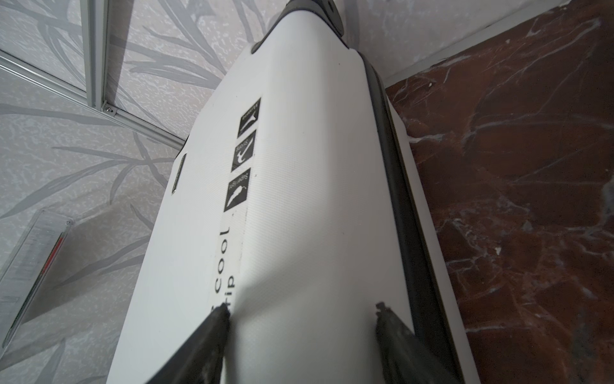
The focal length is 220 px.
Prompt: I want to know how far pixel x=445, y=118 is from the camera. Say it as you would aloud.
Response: Eleven inches

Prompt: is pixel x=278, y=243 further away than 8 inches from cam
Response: No

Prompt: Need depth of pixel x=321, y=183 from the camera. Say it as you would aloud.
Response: Four inches

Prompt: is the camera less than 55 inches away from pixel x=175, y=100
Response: Yes

